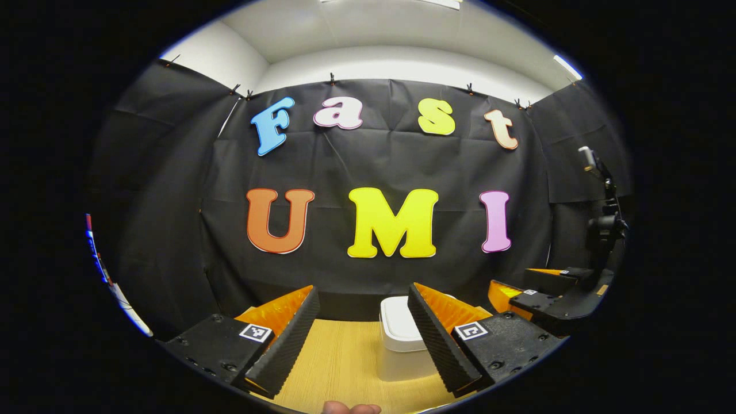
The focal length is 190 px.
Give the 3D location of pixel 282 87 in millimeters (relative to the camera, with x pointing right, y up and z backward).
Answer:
(-448, 762, -703)

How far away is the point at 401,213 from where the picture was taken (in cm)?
66.5

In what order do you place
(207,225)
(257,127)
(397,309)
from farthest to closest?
1. (257,127)
2. (207,225)
3. (397,309)

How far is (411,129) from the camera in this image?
695 mm

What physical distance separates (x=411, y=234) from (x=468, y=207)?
0.271m

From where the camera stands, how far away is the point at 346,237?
654mm

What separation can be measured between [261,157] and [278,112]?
0.882 feet

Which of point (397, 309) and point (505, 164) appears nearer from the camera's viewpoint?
point (397, 309)

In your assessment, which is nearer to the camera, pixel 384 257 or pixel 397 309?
pixel 397 309

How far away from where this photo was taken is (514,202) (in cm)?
61.9

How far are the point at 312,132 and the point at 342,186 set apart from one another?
0.999 feet

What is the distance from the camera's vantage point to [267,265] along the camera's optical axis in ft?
2.012

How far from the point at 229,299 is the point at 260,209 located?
0.525 meters

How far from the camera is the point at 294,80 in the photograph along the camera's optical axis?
2.426ft

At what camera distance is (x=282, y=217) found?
64.6 cm

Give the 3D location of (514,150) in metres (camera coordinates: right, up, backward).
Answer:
(0.718, 0.333, -0.625)

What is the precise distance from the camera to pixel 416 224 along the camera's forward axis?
665 millimetres

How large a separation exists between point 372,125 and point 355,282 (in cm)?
71.8

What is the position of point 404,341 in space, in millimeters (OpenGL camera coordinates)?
(68, -258, -242)

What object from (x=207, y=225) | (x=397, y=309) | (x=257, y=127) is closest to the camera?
(x=397, y=309)

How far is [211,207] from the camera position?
1.883ft

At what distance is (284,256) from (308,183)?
1.084 feet
